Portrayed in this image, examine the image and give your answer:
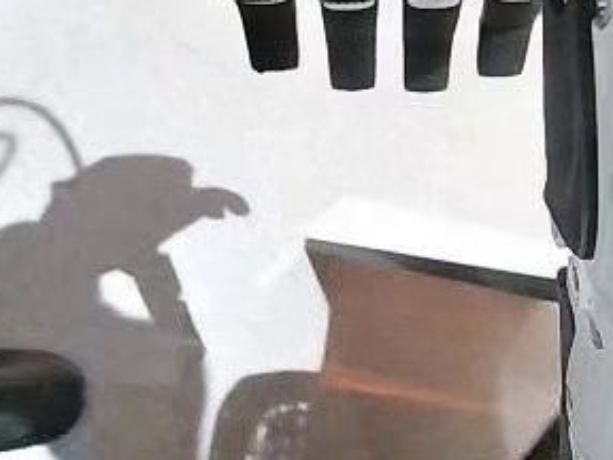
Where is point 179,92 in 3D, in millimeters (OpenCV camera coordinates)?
(-104, -114, 577)

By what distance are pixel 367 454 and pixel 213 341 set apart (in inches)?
6.25

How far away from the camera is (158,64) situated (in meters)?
0.573

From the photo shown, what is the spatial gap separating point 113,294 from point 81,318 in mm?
26

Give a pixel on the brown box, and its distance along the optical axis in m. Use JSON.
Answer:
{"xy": [422, 343], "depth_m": 0.628}

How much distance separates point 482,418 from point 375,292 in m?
0.151

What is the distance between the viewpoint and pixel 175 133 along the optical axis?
573 millimetres

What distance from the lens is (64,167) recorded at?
539 mm

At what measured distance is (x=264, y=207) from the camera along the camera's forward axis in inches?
23.32

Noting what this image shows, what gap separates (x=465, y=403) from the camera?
0.635m

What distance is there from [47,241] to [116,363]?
0.100 metres

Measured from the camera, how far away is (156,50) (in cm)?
57.4

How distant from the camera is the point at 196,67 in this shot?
0.585 meters

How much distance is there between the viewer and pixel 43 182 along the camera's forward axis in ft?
1.751

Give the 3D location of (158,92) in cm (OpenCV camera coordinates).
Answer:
(-11.9, -11.2, 57.1)
